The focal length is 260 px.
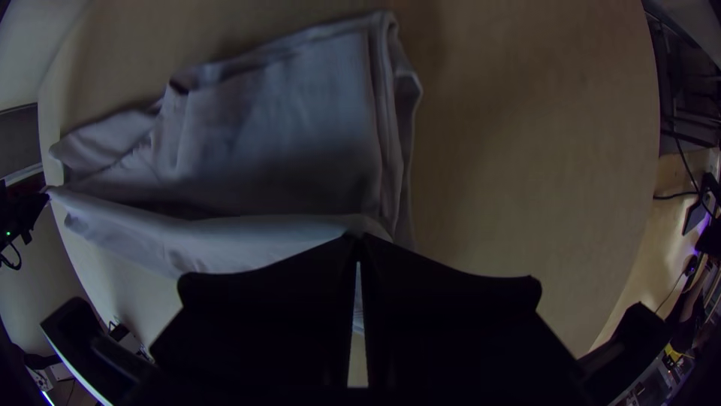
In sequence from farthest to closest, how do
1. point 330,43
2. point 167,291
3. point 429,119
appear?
point 167,291 > point 429,119 > point 330,43

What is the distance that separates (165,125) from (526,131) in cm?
26.2

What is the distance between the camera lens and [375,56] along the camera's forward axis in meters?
0.133

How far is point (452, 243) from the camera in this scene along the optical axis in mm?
175

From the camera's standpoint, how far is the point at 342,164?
151mm

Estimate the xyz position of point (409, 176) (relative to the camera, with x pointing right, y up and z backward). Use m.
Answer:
(0.032, -0.003, -0.161)

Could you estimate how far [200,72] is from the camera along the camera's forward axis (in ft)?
0.482

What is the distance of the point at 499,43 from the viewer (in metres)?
0.137

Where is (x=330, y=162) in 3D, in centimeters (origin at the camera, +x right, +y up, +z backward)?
(-1.7, 0.6, -15.1)

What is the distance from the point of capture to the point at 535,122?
0.146 m

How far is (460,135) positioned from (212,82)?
0.545 feet

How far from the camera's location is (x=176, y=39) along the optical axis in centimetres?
15.8

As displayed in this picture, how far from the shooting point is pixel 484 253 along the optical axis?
6.87 inches

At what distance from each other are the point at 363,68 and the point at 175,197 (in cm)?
17.0

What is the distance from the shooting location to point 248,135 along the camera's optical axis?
152 mm

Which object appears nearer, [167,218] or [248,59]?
[248,59]

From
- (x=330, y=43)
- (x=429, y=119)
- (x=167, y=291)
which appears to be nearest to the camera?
(x=330, y=43)

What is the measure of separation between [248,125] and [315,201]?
2.53 inches

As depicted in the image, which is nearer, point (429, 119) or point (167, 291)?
point (429, 119)

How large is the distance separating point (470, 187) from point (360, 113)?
89mm

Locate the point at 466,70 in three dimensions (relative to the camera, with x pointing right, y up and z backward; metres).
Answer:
(0.068, 0.064, -0.145)

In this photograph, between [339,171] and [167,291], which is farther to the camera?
[167,291]

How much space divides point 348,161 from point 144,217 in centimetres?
19.0
